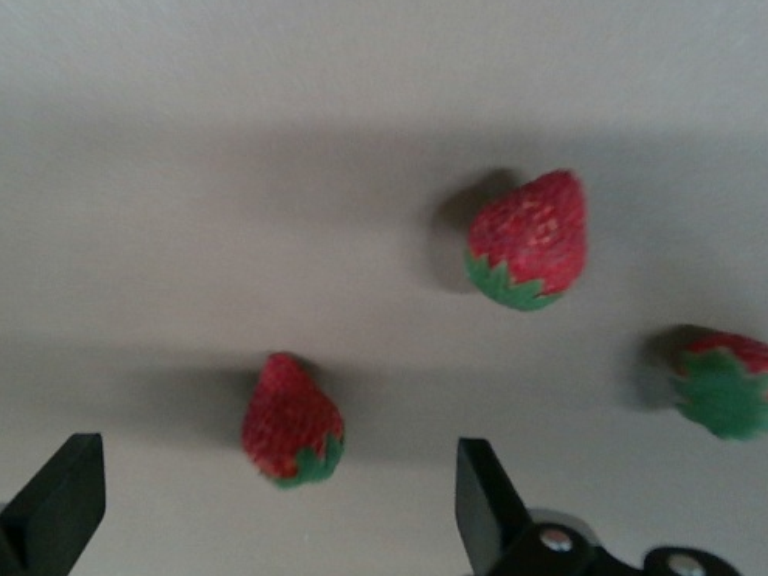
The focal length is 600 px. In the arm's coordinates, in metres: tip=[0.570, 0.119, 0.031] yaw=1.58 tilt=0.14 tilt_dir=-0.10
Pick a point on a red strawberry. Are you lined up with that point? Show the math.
Red strawberry: at (292, 427)
Going straight down, the gripper lands at: (289, 419)
Error right in the image ≈ 0.001 m
Error up in the image ≈ -0.003 m
Image right, in the arm's axes = (cos(yaw), sin(yaw)) = (cos(1.58), sin(1.58)) = (-0.009, 1.000)
Image up, in the arm's axes = (-sin(yaw), cos(yaw)) = (-1.000, -0.009)
Move = error right × image right + error up × image up = 0.001 × (-0.009, 1.000) + (-0.003) × (-1.000, -0.009) = (0.003, 0.001) m
New position = tip + move = (0.570, 0.119) + (0.003, 0.001) = (0.573, 0.120) m
Distance to move = √(0.003² + 0.001²) = 0.003 m
Lined up (within 0.02 m)? 0.003 < 0.02, so yes
